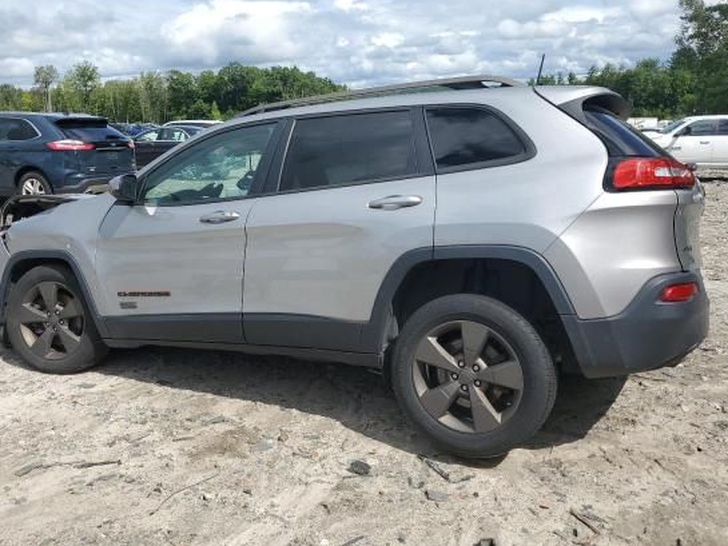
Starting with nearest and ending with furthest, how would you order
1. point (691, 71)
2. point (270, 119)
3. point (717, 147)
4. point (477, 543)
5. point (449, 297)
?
point (477, 543) → point (449, 297) → point (270, 119) → point (717, 147) → point (691, 71)

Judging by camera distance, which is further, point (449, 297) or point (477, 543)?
point (449, 297)

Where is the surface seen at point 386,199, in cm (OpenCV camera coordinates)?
(11, -36, 369)

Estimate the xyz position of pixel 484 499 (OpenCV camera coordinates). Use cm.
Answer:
(53, 101, 335)

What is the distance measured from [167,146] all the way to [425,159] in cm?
1827

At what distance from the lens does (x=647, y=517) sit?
3.19 metres

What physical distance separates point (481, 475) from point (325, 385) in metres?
1.43

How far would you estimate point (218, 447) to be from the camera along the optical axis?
3849 millimetres

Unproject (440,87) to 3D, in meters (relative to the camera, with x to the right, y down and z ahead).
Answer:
(0.41, -1.00, 4.00)

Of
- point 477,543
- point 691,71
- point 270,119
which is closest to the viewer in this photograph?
point 477,543

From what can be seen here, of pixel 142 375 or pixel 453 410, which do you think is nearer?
pixel 453 410

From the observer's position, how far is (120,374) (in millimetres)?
4921

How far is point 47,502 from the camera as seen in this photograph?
3.33m

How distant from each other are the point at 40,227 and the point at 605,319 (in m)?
3.56

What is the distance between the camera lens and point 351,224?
375cm

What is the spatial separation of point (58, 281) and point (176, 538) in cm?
237

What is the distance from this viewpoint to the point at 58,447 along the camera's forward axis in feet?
12.7

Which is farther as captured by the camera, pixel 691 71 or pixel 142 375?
pixel 691 71

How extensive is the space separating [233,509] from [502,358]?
1399 millimetres

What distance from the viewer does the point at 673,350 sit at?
344cm

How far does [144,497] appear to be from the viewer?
337 centimetres

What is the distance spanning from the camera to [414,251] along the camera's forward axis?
3584mm

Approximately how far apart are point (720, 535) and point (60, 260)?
4.01m
